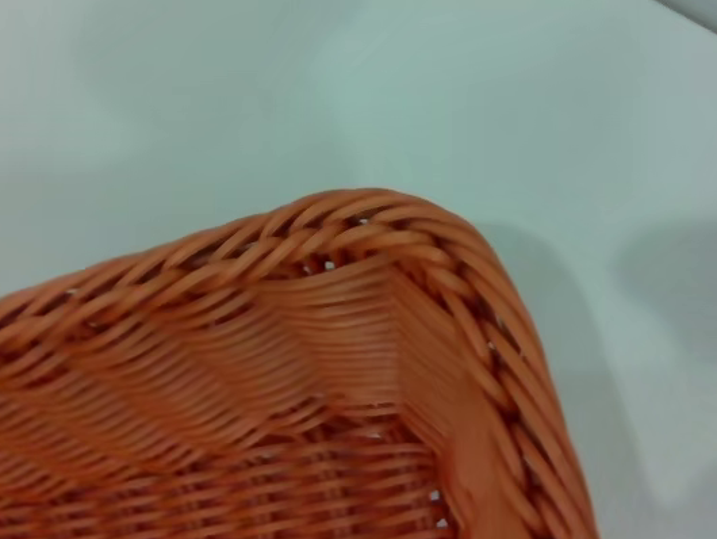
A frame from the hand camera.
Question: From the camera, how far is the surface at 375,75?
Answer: 34.1 cm

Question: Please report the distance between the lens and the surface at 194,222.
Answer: 32.4 cm

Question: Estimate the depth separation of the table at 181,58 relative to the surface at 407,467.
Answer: 4.4 cm

